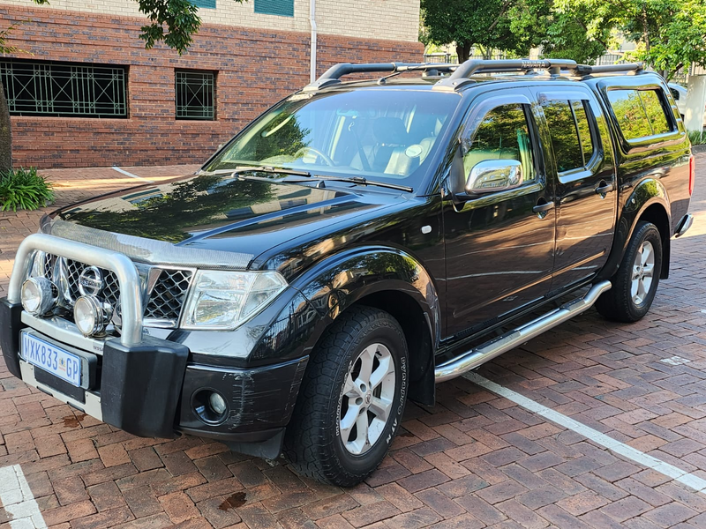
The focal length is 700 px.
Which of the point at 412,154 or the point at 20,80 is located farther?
the point at 20,80

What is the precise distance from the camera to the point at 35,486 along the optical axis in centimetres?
330

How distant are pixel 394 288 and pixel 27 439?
213cm

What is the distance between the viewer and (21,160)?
1423 cm

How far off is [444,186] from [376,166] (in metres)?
0.43

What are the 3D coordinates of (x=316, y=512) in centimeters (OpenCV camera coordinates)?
(-17, 112, 317)

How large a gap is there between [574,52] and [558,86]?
69.1ft

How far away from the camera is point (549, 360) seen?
17.2 feet

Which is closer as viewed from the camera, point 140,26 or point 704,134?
point 140,26

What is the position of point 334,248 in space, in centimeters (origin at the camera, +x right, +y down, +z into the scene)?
(-8, -7, 312)

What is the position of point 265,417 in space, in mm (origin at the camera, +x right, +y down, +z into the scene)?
(-357, 623, 2861)

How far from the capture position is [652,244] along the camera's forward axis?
6027mm

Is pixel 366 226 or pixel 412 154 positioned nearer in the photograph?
pixel 366 226

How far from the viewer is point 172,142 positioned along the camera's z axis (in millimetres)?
16125

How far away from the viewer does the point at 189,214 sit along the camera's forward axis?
3.30m

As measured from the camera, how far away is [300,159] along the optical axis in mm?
4246

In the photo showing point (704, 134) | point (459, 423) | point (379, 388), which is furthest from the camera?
point (704, 134)

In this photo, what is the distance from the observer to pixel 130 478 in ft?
11.2

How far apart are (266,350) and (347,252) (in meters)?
0.63

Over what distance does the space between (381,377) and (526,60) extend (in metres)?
2.79

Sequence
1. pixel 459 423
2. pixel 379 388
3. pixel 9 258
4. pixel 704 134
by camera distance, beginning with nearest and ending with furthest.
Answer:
pixel 379 388
pixel 459 423
pixel 9 258
pixel 704 134

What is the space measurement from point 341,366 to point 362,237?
23.9 inches

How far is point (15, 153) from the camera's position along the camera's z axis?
14164 mm
